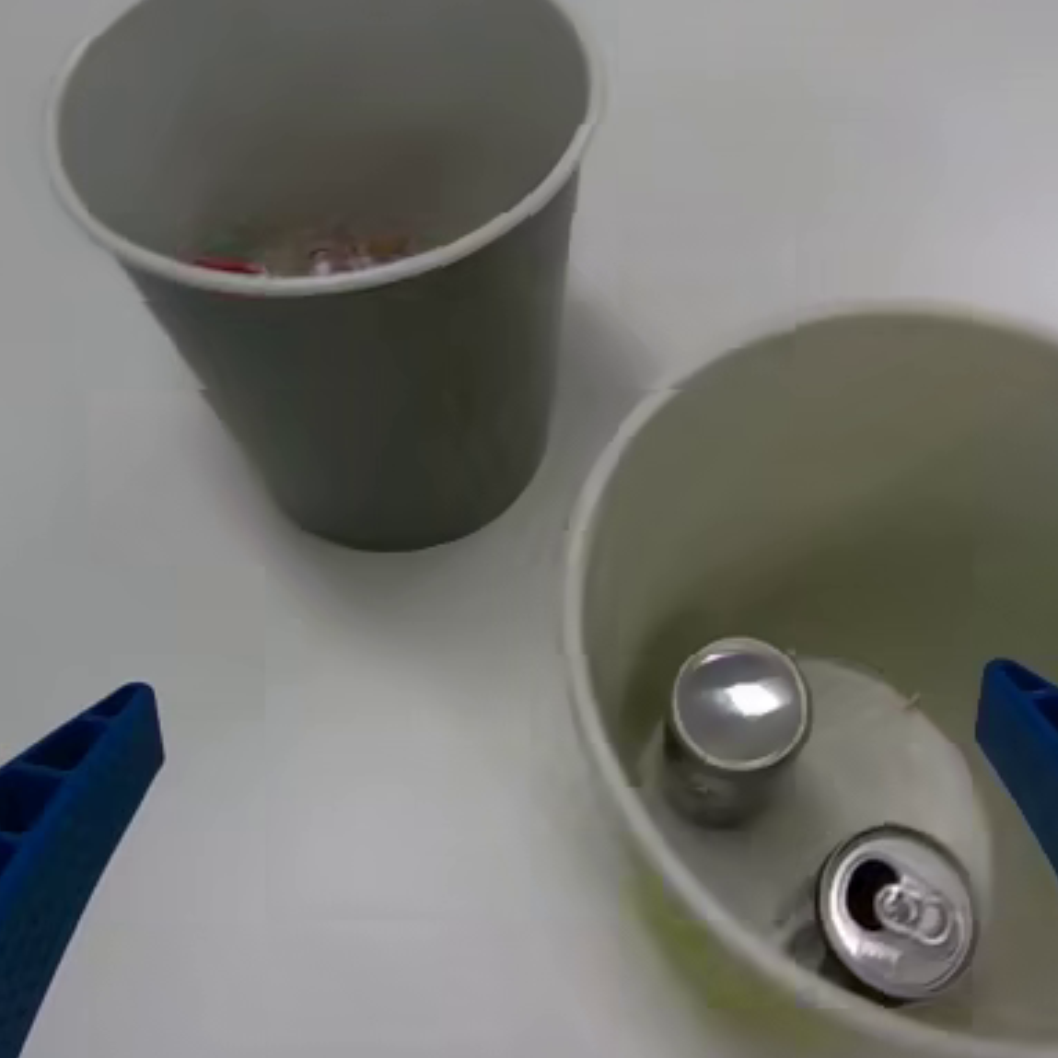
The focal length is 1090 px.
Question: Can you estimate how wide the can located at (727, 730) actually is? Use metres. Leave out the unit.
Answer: 0.045

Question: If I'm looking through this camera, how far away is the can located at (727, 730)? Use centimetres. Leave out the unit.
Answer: 38.0

